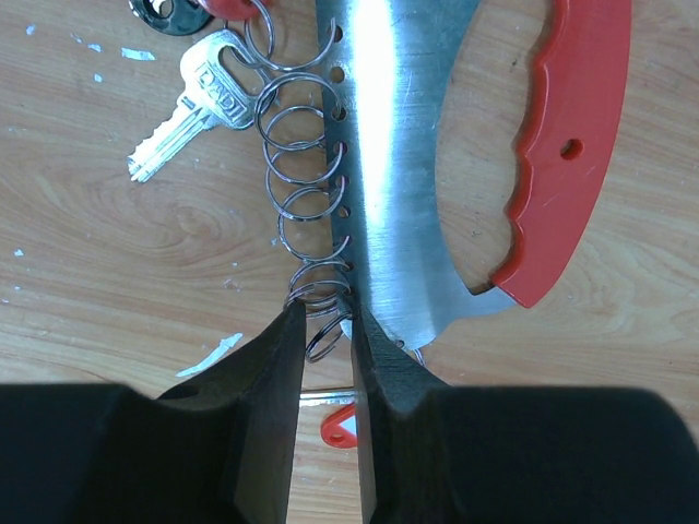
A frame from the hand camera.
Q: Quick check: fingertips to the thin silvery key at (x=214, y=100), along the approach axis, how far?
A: Approximately 30 millimetres.
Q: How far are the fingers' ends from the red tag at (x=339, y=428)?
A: Approximately 66 millimetres.
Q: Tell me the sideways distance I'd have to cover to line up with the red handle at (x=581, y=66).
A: Right 72 millimetres.
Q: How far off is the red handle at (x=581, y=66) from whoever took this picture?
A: Approximately 117 millimetres.
